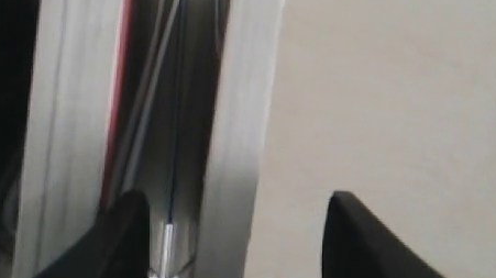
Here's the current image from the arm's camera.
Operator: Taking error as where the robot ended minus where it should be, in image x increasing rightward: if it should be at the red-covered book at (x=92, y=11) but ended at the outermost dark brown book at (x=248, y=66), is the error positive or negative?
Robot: positive
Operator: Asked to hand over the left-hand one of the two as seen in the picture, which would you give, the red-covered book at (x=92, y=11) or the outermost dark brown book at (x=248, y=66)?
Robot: the red-covered book
